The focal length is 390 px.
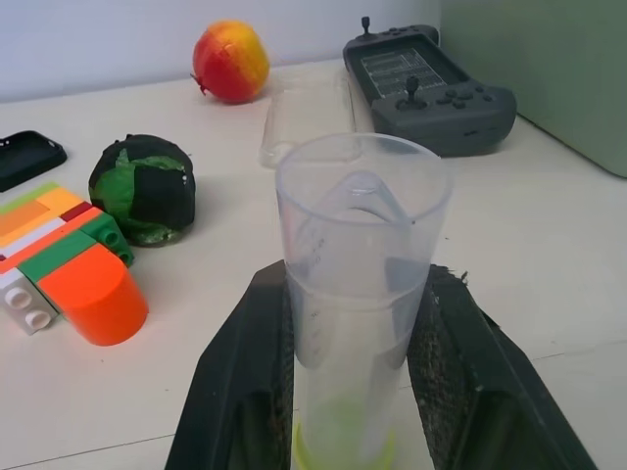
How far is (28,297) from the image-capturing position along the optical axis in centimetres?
19.2

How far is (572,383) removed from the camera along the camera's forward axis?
159mm

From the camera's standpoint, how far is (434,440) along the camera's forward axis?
7.1 centimetres

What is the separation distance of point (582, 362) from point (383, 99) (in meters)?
0.22

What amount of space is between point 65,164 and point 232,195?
0.18m

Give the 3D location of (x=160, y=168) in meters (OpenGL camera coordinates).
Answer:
(-0.091, 0.041, -0.231)

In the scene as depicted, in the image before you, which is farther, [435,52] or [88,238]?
[435,52]

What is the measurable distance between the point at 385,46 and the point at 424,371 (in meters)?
0.42

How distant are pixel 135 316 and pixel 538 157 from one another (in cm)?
28.8

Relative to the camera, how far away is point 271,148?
0.33 metres

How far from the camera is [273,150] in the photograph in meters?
0.33

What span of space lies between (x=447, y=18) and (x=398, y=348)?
1.324 ft

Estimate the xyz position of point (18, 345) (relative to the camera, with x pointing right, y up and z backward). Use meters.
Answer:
(-0.153, -0.056, -0.200)

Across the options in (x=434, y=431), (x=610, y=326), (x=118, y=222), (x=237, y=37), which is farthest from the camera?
(x=237, y=37)

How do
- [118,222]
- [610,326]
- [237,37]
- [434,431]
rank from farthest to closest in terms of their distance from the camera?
1. [237,37]
2. [118,222]
3. [610,326]
4. [434,431]

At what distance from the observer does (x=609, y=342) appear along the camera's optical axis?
0.563 feet

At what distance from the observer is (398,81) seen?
34.9cm

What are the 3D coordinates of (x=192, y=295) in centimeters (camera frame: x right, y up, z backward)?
(-6.7, -3.2, -21.4)

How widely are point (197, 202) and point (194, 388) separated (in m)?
0.23

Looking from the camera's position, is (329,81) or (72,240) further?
(329,81)

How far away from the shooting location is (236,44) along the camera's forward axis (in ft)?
1.20

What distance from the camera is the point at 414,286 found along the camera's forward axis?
0.07 meters

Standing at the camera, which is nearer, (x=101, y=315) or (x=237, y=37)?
(x=101, y=315)
